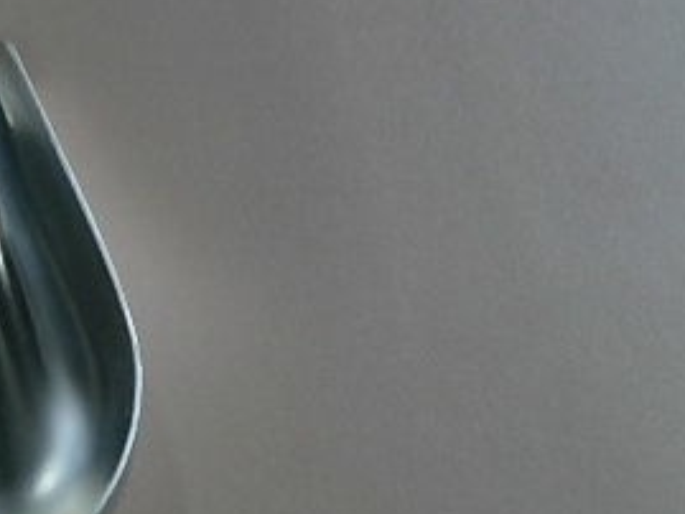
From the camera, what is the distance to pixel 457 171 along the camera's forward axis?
1.003ft

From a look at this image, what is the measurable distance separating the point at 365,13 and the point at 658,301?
104 millimetres

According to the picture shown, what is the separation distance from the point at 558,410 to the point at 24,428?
12.8 centimetres

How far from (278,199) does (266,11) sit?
5.2 cm

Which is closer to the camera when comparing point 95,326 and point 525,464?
point 95,326

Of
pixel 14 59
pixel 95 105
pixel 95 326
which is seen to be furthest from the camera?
pixel 95 105

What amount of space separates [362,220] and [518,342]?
0.159 ft

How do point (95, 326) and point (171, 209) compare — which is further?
point (171, 209)

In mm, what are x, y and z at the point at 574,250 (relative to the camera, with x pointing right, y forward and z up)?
(56, 302, 1)

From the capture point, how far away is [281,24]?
0.31 m

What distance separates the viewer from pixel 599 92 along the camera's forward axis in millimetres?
313

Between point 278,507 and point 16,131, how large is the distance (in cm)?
11.1

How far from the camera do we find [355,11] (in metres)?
0.32

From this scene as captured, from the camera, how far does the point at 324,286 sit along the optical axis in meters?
0.30

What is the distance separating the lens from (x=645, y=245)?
0.30 metres

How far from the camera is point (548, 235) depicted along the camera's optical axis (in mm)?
303

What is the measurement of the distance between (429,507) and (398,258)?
62 mm

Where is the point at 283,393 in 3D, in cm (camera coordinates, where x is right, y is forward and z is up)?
(-1.4, 28.9, -3.3)

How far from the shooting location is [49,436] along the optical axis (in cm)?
25.7

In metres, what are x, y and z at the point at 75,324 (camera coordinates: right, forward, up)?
(-0.060, 0.261, -0.015)

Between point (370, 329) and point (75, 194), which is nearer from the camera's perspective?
point (75, 194)

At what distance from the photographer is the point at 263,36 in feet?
1.02

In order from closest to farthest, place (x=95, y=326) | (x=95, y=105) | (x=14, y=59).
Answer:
(x=95, y=326)
(x=14, y=59)
(x=95, y=105)
